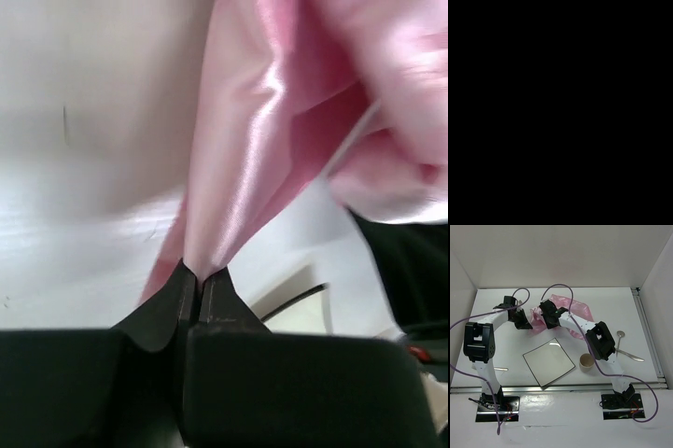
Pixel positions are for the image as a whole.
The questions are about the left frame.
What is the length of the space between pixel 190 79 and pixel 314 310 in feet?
0.767

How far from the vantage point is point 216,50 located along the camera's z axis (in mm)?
155

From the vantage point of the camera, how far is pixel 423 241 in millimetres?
180

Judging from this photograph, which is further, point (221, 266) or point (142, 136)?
point (142, 136)

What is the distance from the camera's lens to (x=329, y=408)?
3.0 centimetres

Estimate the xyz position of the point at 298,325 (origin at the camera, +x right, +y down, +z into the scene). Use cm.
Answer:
(6.6, 9.0, 32.5)

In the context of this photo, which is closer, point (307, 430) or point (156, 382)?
point (307, 430)

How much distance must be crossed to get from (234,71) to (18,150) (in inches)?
3.81

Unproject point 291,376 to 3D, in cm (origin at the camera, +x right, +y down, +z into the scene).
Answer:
(0.6, 1.3, 3.2)

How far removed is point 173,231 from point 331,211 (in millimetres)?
139

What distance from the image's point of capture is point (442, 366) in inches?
6.94

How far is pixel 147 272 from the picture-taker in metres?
0.216

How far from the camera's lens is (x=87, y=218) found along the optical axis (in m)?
0.184

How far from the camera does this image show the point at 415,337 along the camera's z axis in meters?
0.192

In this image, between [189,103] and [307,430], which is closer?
[307,430]

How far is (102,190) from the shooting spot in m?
0.180

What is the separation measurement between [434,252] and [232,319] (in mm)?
132
